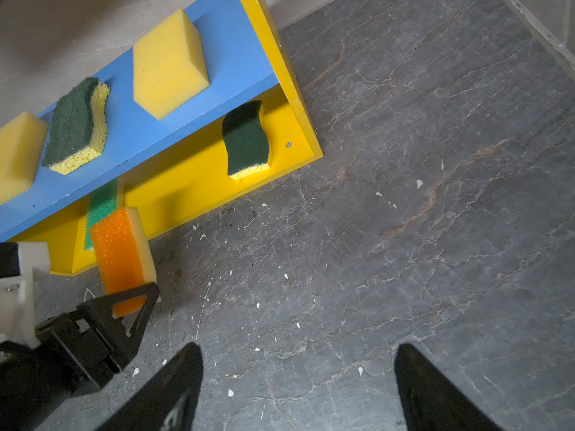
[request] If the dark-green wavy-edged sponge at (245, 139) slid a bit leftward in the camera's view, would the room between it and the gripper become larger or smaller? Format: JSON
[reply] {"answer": "larger"}
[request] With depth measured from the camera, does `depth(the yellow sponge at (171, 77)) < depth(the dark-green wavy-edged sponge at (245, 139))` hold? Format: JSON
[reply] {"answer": "yes"}
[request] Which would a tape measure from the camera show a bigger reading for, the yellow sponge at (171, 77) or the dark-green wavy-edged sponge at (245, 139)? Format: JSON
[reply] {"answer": "the dark-green wavy-edged sponge"}
